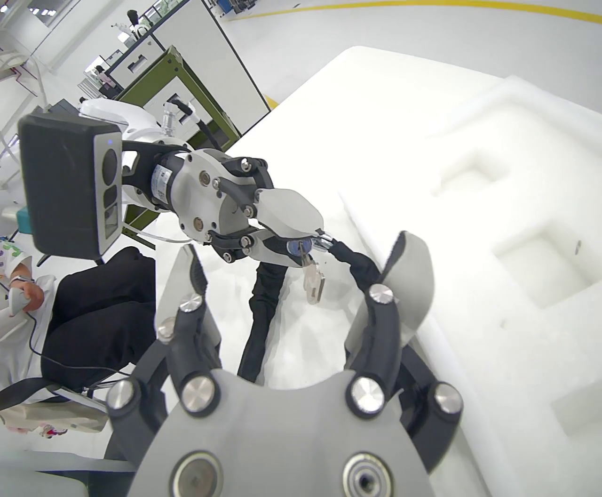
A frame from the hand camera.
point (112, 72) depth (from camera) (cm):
108.8
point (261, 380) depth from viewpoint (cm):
23.6
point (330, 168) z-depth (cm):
32.1
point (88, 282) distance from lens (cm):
62.6
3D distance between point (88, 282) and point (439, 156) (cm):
86.3
